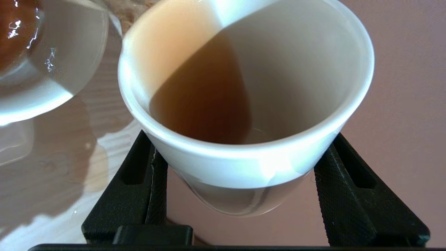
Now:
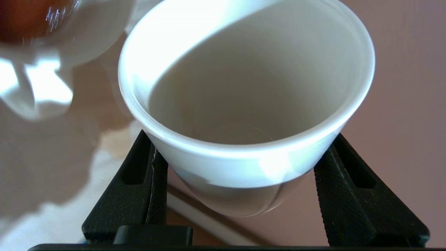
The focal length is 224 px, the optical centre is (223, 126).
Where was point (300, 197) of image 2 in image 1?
[282, 229]
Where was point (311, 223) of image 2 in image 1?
out of view
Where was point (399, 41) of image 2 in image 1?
[378, 83]
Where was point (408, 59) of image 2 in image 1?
[386, 99]
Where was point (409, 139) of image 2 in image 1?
[388, 177]
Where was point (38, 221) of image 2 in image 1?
out of view
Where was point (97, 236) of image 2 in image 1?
on the gripper
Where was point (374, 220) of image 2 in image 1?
on the gripper
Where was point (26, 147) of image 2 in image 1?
out of view
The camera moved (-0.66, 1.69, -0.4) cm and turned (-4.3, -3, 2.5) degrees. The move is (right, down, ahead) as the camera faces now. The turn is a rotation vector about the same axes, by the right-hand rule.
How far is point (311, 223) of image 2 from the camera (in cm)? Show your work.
In image 1: out of view, so can't triangulate
Depth by eye ≈ 41.5 cm
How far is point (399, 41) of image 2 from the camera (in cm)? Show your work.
In image 1: (378, 83)
Lens distortion: small
With the camera's turn undone = (378, 83) rotated by (4.3, 3, -2.5) degrees = (397, 56)
Parallax in y = 56 − 41 = 15 px
Pixels from centre = 56 − 126 = -70 px
Depth = (focal length × move down − pixels from centre × move ahead) ÷ parallax = (224 × 1.69 − (-70) × (-0.4)) ÷ 15 = (378.56 − 28) ÷ 15 = 350.56 ÷ 15 = 23.4 cm
